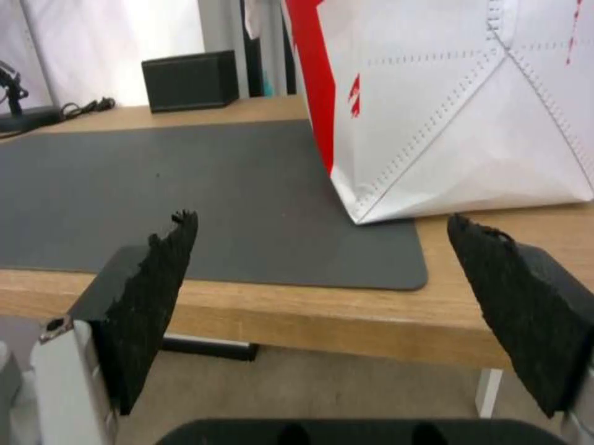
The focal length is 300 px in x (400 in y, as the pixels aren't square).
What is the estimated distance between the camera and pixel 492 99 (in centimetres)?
21.7

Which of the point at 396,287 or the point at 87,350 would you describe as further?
the point at 396,287

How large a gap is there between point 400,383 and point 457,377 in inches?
8.65

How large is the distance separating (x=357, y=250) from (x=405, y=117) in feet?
0.27

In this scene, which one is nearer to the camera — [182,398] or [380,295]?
[380,295]

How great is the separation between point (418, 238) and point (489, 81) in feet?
0.32

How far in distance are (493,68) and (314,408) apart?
1033 mm

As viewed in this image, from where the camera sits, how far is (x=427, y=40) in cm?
20.6

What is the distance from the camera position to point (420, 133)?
0.23 metres

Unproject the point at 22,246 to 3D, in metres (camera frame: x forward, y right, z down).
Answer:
(0.292, -0.268, 0.017)

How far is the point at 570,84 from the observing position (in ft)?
0.68

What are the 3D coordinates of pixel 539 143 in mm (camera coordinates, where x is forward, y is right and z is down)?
(223, 182, -45)

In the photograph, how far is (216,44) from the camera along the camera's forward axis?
894mm

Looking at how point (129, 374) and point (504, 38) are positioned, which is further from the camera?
point (504, 38)

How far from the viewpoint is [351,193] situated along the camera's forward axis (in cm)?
24.5

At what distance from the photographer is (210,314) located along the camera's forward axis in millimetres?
202

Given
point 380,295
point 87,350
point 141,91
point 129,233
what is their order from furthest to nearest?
1. point 141,91
2. point 129,233
3. point 380,295
4. point 87,350

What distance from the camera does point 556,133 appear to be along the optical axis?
0.22 m

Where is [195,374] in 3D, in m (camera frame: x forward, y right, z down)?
(1.202, -0.409, 0.456)

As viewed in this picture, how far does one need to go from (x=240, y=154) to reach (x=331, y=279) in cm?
27.1

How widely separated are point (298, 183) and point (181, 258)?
0.23 metres

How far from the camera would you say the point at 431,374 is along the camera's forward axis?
114.4 cm

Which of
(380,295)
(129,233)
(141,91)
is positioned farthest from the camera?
(141,91)
